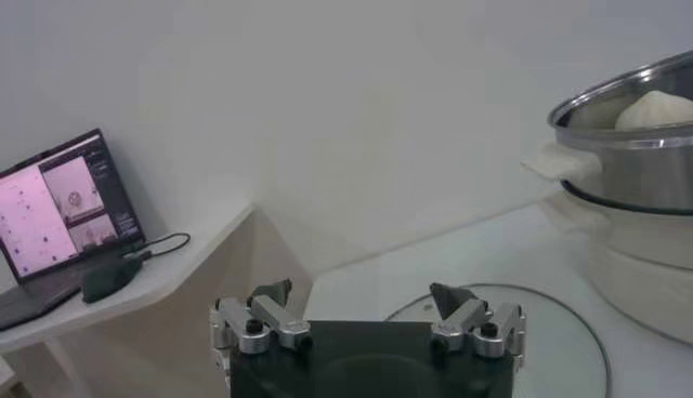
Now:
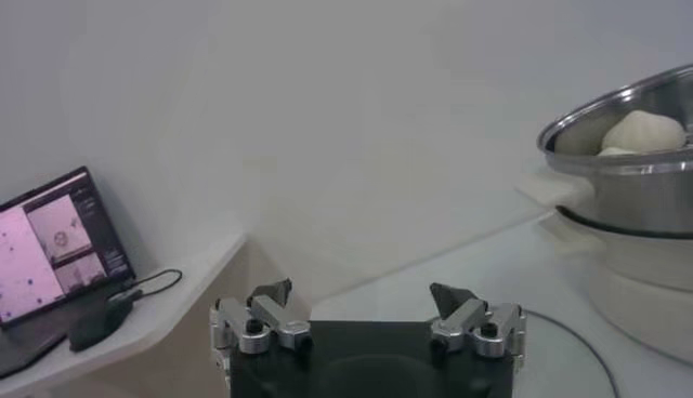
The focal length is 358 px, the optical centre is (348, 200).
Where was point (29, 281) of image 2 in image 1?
[45, 239]
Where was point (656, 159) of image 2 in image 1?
[668, 133]
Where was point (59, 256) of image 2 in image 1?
[72, 216]
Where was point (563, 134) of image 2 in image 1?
[576, 113]
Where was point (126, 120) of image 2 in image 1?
[139, 84]
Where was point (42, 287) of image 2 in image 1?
[57, 245]
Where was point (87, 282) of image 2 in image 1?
[99, 243]
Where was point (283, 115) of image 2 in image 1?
[294, 85]
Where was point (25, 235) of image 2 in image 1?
[41, 194]
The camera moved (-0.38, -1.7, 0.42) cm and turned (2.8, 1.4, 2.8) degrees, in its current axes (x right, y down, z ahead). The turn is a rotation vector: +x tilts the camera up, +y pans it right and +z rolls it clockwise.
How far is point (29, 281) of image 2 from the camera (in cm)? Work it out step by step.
Same point in image 1: (45, 239)
Lens distortion: small
With the camera's turn undone = (45, 239) rotated by (-2.8, -1.4, -2.8) degrees = (30, 273)
Shift in y = 273 - 281 = -8 px, too small to triangulate
Depth ≈ 77.2 cm
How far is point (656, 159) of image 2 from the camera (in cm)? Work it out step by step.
Same point in image 1: (668, 133)
Lens distortion: small
With the camera's turn undone = (668, 133) rotated by (-2.8, -1.4, -2.8) degrees = (647, 137)
Shift in y = 137 - 159 = -22 px
Pixels from centre = 137 - 200 = -63 px
Depth = (focal length · move down - pixels from centre · move ahead) / shift = (358 · (-1.7) - (-63) · 0.42) / (-22) = (-608.6 - (-26.46)) / (-22) = -582.14 / (-22) = 26.5 cm
